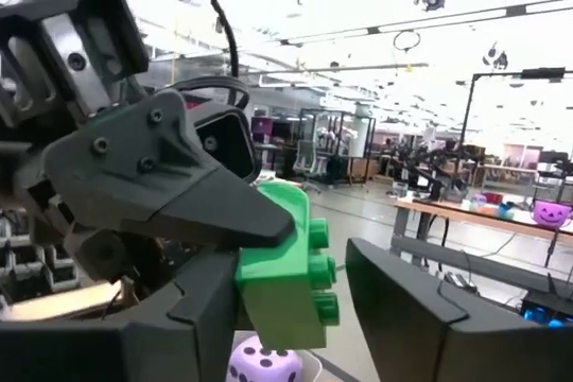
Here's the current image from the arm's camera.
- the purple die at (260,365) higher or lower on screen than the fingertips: Lower
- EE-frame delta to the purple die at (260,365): Left 1 centimetre, down 32 centimetres and forward 25 centimetres
